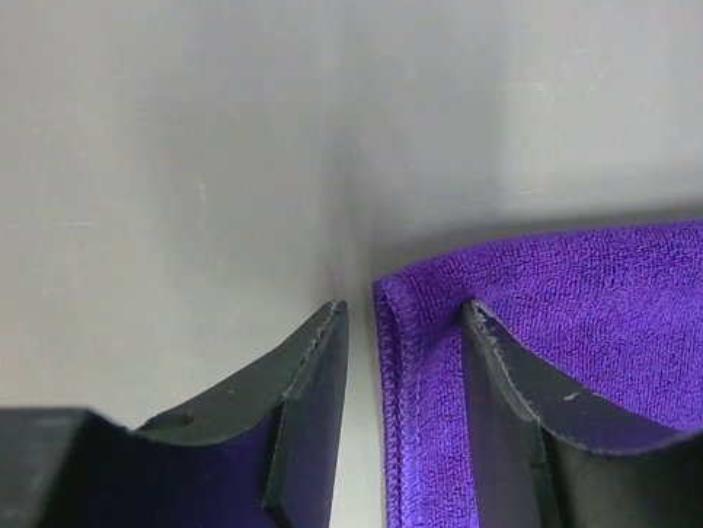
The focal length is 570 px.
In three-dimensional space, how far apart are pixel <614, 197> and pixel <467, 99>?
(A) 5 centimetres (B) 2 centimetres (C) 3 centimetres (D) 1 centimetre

(A) 5 centimetres

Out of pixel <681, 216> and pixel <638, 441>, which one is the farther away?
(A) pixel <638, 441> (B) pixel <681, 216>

(B) pixel <681, 216>

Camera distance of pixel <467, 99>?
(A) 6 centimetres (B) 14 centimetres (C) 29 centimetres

(B) 14 centimetres

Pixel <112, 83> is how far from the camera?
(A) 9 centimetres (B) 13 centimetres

(B) 13 centimetres

